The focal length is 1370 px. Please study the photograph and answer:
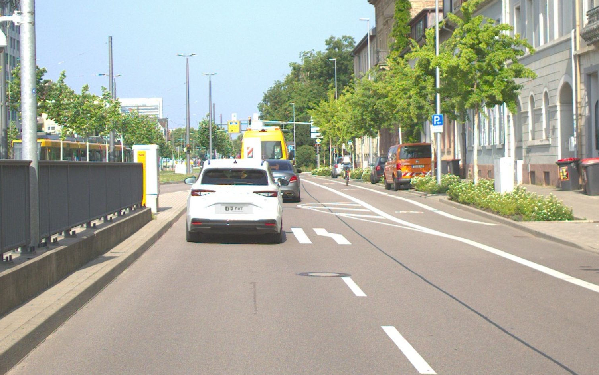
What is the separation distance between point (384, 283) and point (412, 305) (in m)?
2.83

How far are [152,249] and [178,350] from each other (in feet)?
37.2

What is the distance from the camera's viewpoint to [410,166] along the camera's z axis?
57918mm

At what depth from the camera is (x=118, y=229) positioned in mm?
21017

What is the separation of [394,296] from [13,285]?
227 inches

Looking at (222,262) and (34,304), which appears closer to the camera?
(34,304)

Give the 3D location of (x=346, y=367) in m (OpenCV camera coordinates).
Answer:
(0.36, 1.37, 10.48)

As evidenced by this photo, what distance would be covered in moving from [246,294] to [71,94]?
5270 cm

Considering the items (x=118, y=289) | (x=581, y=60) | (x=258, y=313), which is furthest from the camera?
(x=581, y=60)

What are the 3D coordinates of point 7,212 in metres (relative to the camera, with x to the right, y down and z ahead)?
(-2.78, 0.23, 12.96)

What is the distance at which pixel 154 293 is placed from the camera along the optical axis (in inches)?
637

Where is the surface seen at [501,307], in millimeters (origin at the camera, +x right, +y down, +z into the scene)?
(2266, 1329, 15380)

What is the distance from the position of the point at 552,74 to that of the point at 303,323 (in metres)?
40.2

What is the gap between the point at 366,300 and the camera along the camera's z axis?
1577cm

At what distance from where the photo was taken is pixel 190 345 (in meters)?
11.6

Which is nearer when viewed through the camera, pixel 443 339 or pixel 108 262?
pixel 443 339

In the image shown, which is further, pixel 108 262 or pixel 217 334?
pixel 108 262

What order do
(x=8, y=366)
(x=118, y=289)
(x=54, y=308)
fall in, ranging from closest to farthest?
(x=8, y=366), (x=54, y=308), (x=118, y=289)

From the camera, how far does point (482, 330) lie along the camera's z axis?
43.2ft

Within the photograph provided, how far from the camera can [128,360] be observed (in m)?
10.8

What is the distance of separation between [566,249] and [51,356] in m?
16.7

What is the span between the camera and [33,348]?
10602mm

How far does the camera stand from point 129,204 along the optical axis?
2504 cm
